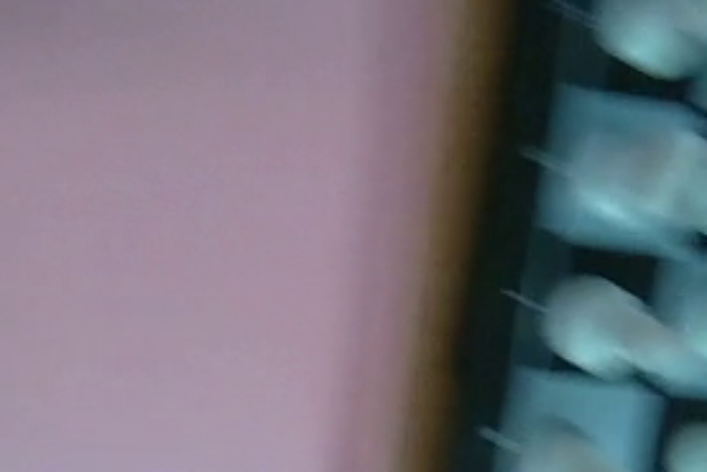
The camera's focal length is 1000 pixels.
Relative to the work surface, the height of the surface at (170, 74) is 0.0 cm.
